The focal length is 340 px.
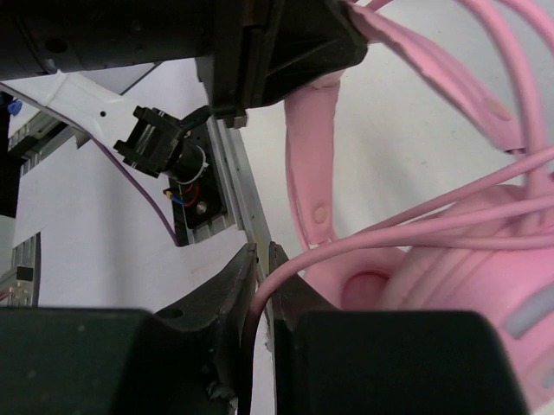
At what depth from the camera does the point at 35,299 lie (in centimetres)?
68.0

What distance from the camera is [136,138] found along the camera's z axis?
41.7 centimetres

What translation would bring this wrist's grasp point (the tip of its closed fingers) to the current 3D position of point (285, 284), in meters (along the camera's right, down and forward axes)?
(0.009, 0.004, -0.052)

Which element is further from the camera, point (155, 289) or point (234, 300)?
point (155, 289)

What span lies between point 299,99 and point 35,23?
5.24 inches

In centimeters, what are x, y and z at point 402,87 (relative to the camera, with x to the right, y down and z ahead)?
(15.3, -15.3, 41.1)

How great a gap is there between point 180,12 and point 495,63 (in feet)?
1.246

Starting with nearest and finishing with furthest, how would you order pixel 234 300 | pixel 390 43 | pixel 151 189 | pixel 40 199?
pixel 234 300, pixel 390 43, pixel 151 189, pixel 40 199

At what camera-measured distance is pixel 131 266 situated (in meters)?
0.563

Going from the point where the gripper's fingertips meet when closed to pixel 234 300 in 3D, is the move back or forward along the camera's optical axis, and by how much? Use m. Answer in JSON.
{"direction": "back", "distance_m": 0.065}

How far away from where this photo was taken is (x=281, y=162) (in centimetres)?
47.0

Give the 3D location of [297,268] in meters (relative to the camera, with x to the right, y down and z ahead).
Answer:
(0.006, 0.017, 0.103)

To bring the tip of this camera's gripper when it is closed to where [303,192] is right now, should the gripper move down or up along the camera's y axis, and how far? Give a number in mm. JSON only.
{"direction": "up", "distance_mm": 30}

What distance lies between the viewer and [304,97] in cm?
20.3

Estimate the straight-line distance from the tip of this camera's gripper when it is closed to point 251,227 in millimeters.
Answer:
319

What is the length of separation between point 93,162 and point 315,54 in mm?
685

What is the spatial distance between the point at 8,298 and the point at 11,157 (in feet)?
1.354

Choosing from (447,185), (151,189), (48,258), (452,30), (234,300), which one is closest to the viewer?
(234,300)

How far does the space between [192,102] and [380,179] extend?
0.383m

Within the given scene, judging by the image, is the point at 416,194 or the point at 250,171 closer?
the point at 416,194

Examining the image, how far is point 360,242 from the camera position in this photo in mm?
103

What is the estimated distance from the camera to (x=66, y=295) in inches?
24.93

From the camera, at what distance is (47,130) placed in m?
0.868

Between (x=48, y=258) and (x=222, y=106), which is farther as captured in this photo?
(x=48, y=258)

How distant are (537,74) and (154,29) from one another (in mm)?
387

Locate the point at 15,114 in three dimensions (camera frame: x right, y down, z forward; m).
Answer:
(-0.736, -0.276, 0.941)

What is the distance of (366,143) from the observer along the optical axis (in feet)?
1.357
